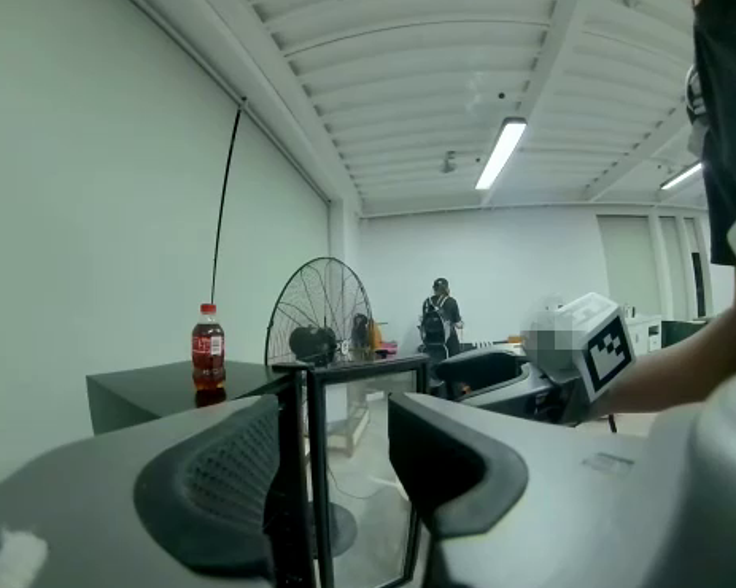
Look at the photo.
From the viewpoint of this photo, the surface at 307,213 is 2.36 m away.
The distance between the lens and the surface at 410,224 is 3.89 m.
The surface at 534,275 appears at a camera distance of 3.64 m.
